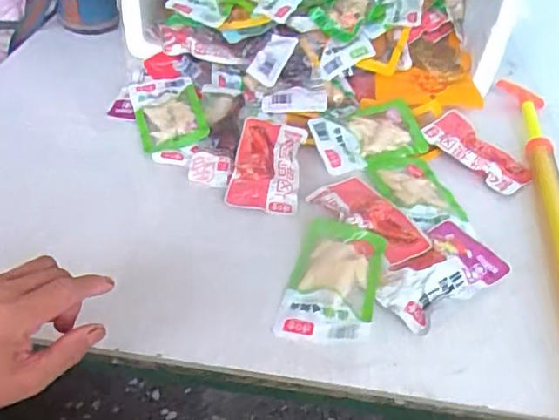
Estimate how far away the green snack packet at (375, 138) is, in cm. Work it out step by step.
Endpoints: (317, 150), (418, 123)
Real size ≈ 12.9 cm
Size in pixels = sqrt((418 - 317)^2 + (150 - 123)^2) = 105 px
Focal length ≈ 520 px
Distance from the camera = focal length * real size / size in pixels = 520 * 12.9 / 105 = 63.9 cm
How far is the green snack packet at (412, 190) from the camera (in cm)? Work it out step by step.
Endpoints: (382, 158), (470, 233)
Real size ≈ 13.2 cm
Size in pixels = sqrt((470 - 382)^2 + (233 - 158)^2) = 116 px
Distance from the camera = focal length * real size / size in pixels = 520 * 13.2 / 116 = 59.2 cm
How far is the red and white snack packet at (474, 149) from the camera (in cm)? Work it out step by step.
Endpoints: (433, 120), (519, 190)
Real size ≈ 13.8 cm
Size in pixels = sqrt((519 - 433)^2 + (190 - 120)^2) = 111 px
Distance from the camera = focal length * real size / size in pixels = 520 * 13.8 / 111 = 64.6 cm
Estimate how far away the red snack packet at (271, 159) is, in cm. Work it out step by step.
Endpoints: (277, 123), (258, 210)
Real size ≈ 10.3 cm
Size in pixels = sqrt((277 - 258)^2 + (210 - 123)^2) = 89 px
Distance from the camera = focal length * real size / size in pixels = 520 * 10.3 / 89 = 60.2 cm
